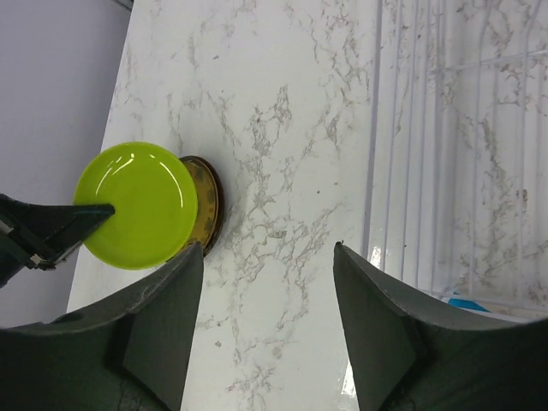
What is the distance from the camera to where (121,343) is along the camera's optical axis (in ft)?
0.226

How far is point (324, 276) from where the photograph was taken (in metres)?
0.358

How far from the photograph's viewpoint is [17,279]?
0.657 m

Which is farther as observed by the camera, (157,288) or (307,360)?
(307,360)

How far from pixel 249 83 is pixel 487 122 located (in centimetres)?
29.2

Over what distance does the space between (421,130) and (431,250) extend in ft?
0.372

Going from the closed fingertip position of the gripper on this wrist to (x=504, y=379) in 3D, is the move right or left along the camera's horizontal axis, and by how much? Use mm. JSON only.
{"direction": "right", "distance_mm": 34}

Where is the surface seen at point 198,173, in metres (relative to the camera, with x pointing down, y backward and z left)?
(-0.045, -0.458, 0.102)

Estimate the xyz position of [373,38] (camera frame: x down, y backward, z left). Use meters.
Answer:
(-0.181, -0.358, -0.109)

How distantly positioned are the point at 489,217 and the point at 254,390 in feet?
1.023

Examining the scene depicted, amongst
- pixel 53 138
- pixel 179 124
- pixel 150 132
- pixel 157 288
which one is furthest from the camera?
pixel 53 138

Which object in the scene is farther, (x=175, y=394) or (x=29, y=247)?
(x=29, y=247)

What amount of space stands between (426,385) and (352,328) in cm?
5.4

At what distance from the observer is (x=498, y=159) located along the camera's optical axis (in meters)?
0.279

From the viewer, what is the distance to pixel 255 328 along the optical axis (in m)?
0.402

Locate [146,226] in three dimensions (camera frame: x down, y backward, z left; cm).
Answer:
(2.5, -41.1, 15.5)

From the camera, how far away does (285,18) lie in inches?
17.06

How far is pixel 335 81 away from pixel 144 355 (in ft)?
1.188

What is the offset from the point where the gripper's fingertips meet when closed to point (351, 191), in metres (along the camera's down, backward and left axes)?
(-0.036, -0.203, -0.085)

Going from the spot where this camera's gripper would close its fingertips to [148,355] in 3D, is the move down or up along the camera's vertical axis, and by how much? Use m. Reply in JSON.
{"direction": "down", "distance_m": 0.017}

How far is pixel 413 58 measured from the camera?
13.02 inches

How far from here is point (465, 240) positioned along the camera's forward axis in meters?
0.286

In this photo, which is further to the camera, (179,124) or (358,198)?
(179,124)

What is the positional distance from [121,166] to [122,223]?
0.069m

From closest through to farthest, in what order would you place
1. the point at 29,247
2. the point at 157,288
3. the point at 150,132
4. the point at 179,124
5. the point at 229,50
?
the point at 157,288, the point at 29,247, the point at 229,50, the point at 179,124, the point at 150,132

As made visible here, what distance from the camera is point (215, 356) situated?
43.3 centimetres

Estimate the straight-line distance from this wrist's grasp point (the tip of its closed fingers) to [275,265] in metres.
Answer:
0.253
